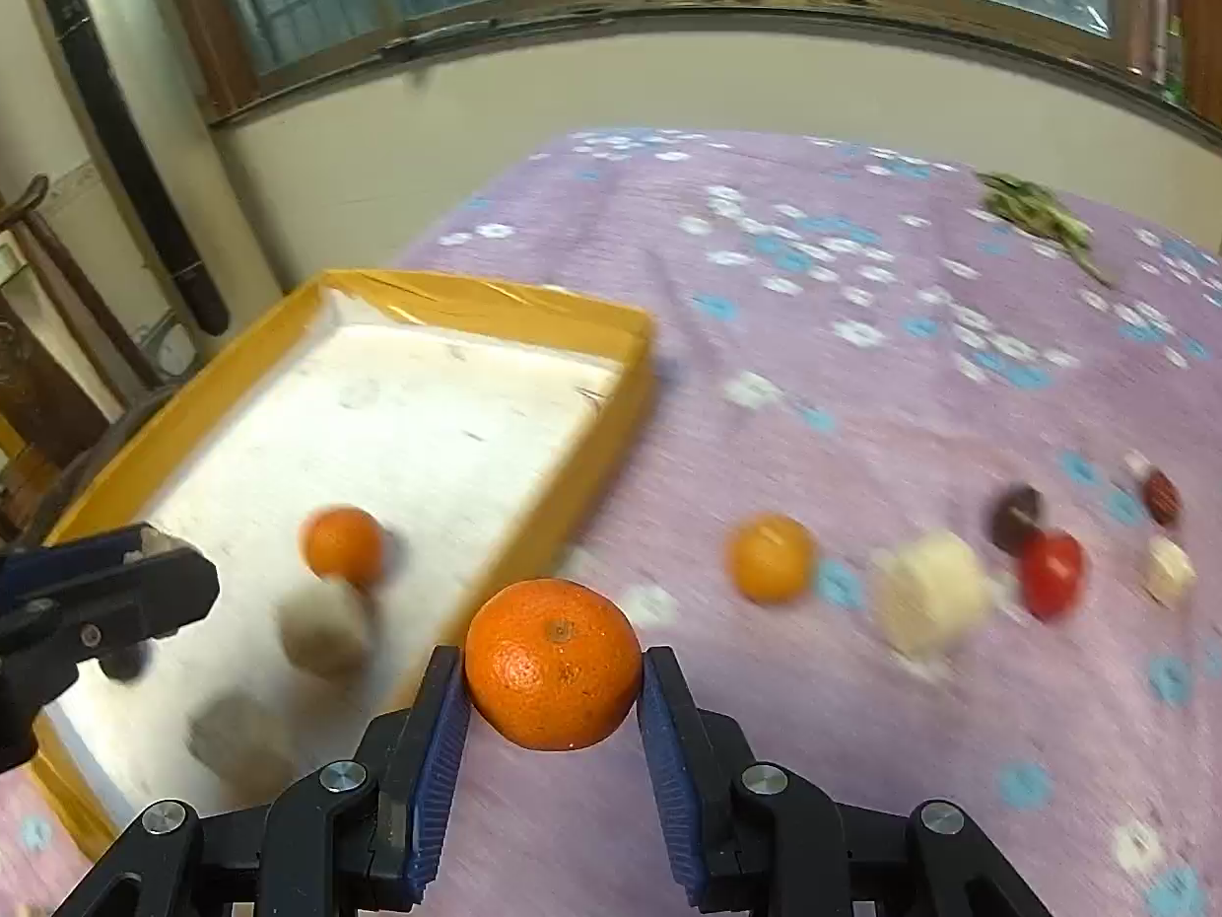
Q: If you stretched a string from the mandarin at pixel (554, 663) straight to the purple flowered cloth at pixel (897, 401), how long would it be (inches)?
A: about 9.3 in
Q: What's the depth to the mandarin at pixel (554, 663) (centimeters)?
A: about 10.4 cm
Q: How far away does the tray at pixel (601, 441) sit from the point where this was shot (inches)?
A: about 9.4 in
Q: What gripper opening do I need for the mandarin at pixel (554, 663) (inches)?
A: about 1.3 in
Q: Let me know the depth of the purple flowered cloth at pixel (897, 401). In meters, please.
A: about 0.253 m
